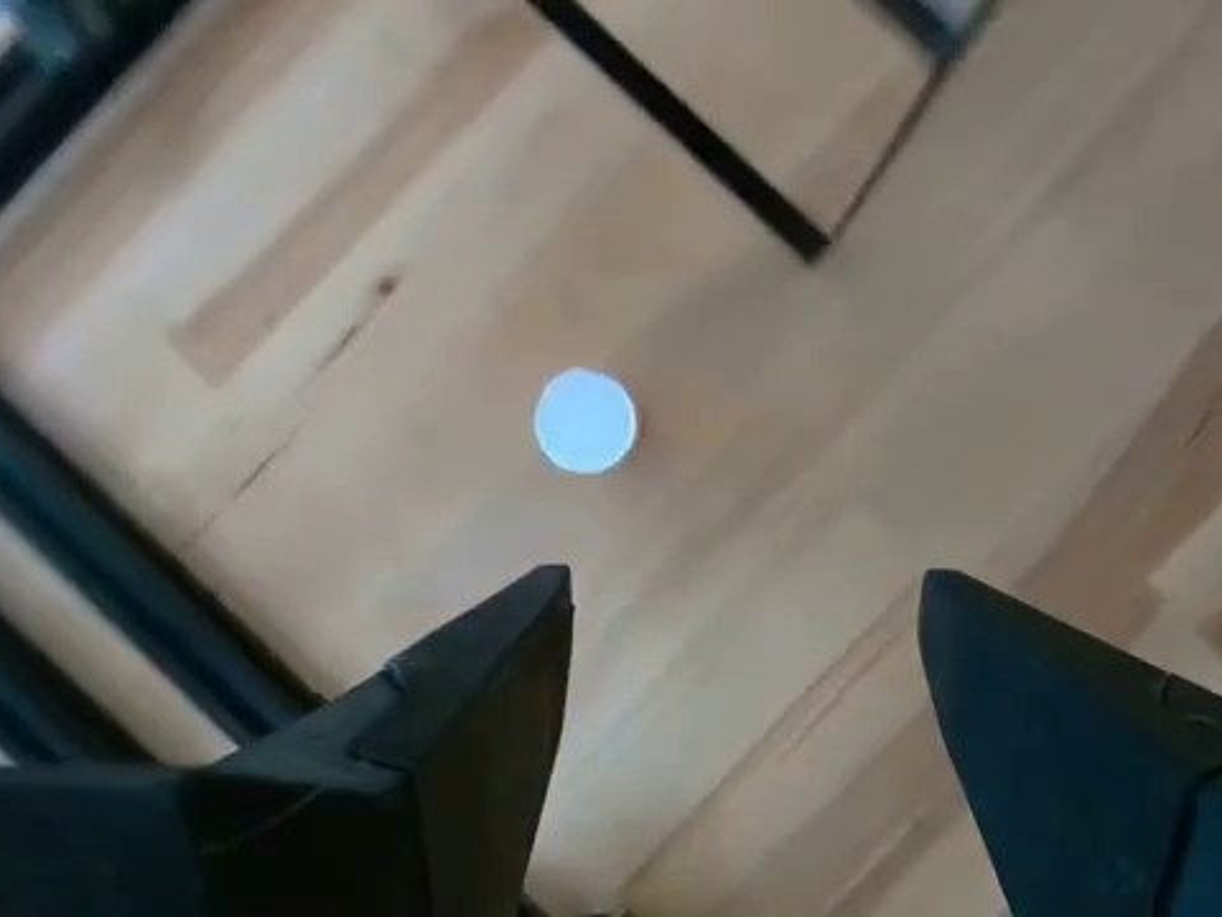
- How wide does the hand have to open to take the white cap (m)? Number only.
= 0.027
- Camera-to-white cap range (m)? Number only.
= 0.214
